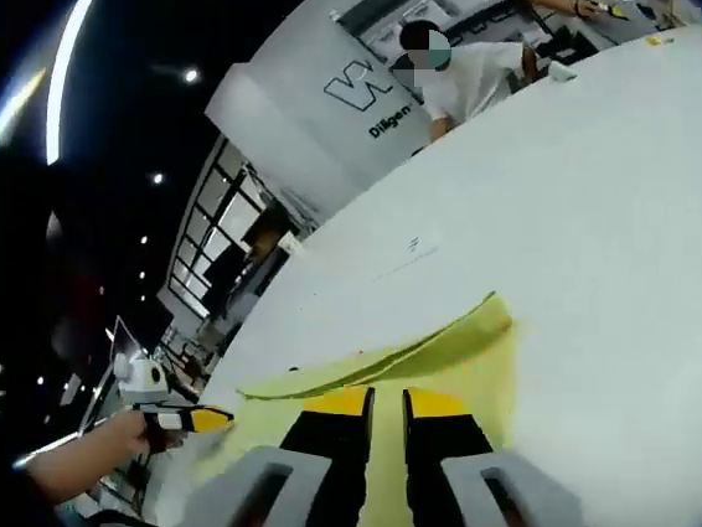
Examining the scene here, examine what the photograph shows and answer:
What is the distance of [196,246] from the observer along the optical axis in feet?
13.243

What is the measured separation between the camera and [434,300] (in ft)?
0.858

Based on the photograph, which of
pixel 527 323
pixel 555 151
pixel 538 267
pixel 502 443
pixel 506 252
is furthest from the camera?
pixel 555 151

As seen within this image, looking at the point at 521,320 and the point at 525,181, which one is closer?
the point at 521,320

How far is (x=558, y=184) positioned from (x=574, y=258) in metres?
0.127

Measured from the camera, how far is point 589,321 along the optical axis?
0.102 m

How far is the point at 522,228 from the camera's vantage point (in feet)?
0.724

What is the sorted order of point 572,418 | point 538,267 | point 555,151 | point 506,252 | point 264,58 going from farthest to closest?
point 264,58 > point 555,151 > point 506,252 > point 538,267 > point 572,418

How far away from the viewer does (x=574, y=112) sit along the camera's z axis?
0.275 meters

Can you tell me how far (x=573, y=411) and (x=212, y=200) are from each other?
4220 millimetres

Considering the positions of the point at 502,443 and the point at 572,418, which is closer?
the point at 572,418

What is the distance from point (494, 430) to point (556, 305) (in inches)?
3.57

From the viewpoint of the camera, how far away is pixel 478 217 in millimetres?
317

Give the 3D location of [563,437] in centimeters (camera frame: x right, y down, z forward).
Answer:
(9.7, 8.2, 7.2)

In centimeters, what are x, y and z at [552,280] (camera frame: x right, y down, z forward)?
(14.4, 1.2, 14.8)

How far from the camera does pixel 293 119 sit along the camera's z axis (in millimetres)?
2112

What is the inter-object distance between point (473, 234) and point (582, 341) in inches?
8.37

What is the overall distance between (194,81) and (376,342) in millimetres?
3017

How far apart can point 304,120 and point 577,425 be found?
2.498 meters

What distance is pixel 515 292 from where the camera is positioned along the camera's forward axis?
0.175m

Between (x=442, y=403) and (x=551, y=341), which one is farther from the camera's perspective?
(x=551, y=341)

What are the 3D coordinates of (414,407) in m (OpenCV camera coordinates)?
(0.023, 0.055, 0.087)

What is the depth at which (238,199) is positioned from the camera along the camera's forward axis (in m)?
2.859
